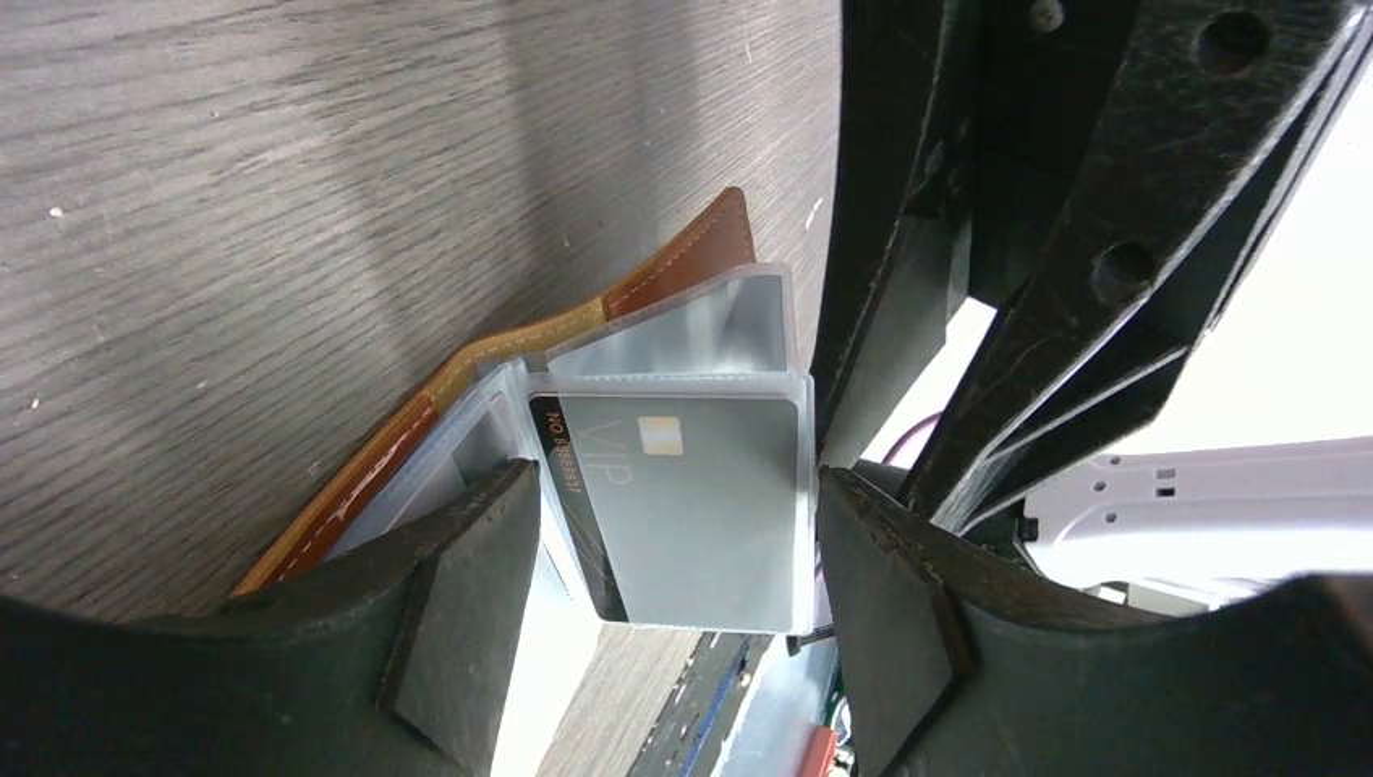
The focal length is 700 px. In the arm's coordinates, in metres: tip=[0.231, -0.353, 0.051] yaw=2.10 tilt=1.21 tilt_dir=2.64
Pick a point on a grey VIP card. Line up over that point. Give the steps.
Grey VIP card: at (674, 465)
Where the gripper would land: (674, 476)
Gap right in the picture ≈ 0.000 m
Gap up in the picture ≈ 0.002 m
Picture right, in the arm's axes = (cos(yaw), sin(yaw)) = (cos(2.10), sin(2.10)) = (-0.505, 0.863)
Picture up, in the arm's axes = (-sin(yaw), cos(yaw)) = (-0.863, -0.505)
Move = gap right × picture right + gap up × picture up = 0.000 × (-0.505, 0.863) + 0.002 × (-0.863, -0.505) = (-0.002, -0.001) m
Target = tip + move = (0.231, -0.353) + (-0.002, -0.001) = (0.229, -0.354) m
Distance to move = √((-0.002)² + (-0.001)²) = 0.002 m
Lined up before the move (within 0.02 m)? 0.002 < 0.02, so yes
